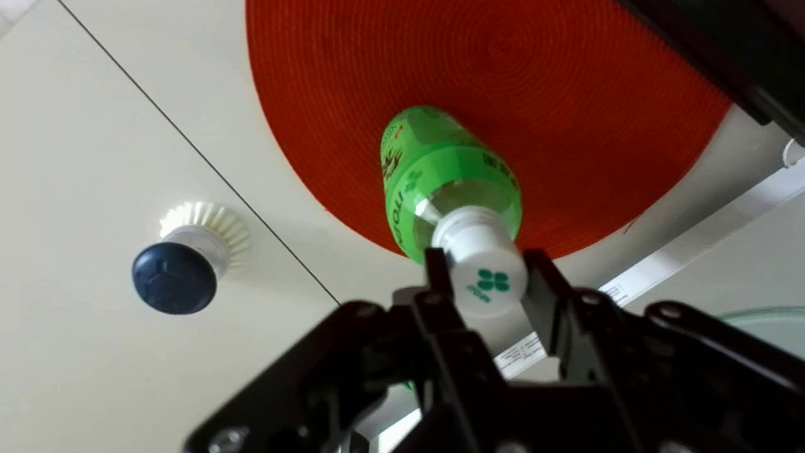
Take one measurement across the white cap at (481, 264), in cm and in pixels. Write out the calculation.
True span ≈ 4.5 cm
Opposite edges: (459, 208), (502, 314)
Apparent span = √((502 − 459)² + (314 − 208)²) = 114 px
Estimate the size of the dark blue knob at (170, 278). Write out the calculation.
True span ≈ 5.5 cm
Opposite edges: (133, 278), (216, 278)
Apparent span = 216 − 133 = 83 px
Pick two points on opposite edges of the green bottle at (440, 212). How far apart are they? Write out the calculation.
True span ≈ 6.3 cm
Opposite edges: (388, 218), (521, 204)
Apparent span = √((521 − 388)² + (218 − 204)²) = 134 px
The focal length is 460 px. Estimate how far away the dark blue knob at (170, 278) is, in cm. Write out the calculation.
Depth = focal length × true span / apparent span = 460 × 5.5 / 83 = 30.5 cm
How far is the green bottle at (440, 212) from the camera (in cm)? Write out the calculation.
Depth = focal length × true span / apparent span = 460 × 6.3 / 134 = 21.6 cm
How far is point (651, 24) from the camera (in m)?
0.310
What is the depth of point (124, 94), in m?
0.344
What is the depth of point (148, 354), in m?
0.437
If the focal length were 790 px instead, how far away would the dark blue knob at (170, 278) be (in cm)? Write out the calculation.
Depth = focal length × true span / apparent span = 790 × 5.5 / 83 = 52.3 cm
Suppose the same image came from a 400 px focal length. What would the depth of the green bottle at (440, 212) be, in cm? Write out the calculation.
Depth = focal length × true span / apparent span = 400 × 6.3 / 134 = 18.8 cm
